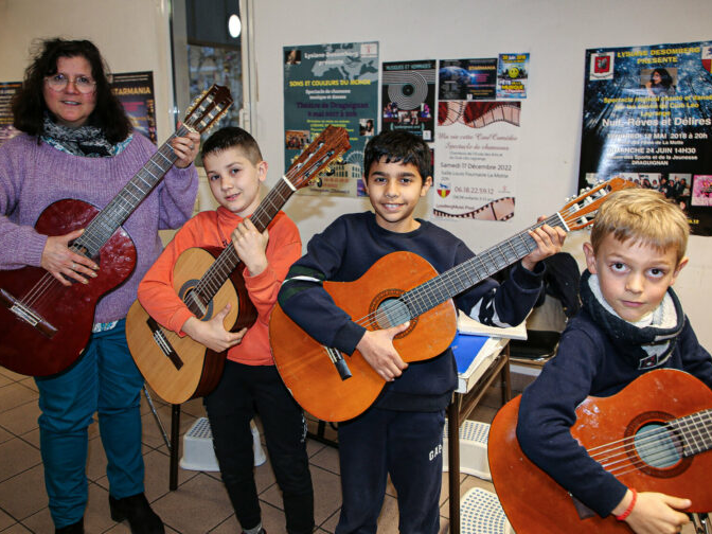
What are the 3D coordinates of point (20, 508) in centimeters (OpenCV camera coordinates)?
(-146, 105, 227)

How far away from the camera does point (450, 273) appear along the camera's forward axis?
152 centimetres

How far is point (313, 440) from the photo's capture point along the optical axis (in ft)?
9.32

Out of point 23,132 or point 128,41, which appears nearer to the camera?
point 23,132

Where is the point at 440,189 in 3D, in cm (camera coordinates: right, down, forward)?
(51, -48, 324)

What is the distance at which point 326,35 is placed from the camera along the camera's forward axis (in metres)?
3.38

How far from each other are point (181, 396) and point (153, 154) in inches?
35.9

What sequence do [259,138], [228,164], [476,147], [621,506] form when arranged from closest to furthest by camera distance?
[621,506]
[228,164]
[476,147]
[259,138]

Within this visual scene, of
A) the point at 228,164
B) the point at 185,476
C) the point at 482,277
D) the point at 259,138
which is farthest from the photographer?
the point at 259,138

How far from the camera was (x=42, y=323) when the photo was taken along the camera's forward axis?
1791 millimetres

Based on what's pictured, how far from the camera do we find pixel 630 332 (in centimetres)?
117

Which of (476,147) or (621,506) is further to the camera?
(476,147)

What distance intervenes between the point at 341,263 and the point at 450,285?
37 cm

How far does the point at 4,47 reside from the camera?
476cm

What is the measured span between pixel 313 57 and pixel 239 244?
2224mm

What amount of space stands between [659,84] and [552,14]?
2.14 ft

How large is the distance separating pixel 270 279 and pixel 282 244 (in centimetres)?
18

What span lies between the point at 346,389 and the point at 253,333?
0.41 metres

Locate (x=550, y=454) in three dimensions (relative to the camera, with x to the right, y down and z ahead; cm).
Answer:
(42, 40, 114)

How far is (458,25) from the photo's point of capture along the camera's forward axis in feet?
9.90

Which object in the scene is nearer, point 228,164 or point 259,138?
point 228,164

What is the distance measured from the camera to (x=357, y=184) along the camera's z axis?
3456 millimetres

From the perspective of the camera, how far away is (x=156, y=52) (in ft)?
13.1
